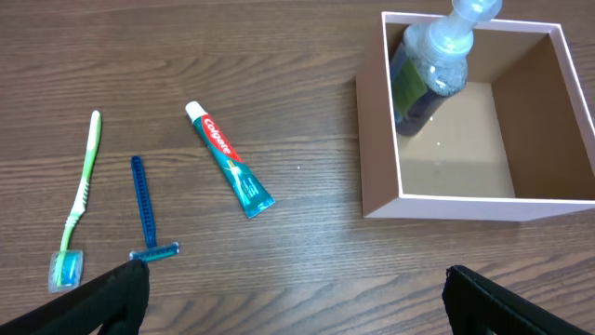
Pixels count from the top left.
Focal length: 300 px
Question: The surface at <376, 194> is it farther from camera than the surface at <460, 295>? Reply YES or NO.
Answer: YES.

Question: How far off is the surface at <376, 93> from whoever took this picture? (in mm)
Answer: 299 millimetres.

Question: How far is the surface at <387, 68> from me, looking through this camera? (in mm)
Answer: 274 millimetres.

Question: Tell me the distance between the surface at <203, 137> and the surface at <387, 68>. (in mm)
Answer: 202 millimetres.

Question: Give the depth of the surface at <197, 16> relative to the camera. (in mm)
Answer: 402 millimetres.

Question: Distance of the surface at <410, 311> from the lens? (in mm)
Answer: 301 millimetres.

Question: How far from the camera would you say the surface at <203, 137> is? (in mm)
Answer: 332 millimetres.

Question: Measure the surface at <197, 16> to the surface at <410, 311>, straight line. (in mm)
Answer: 438 millimetres.

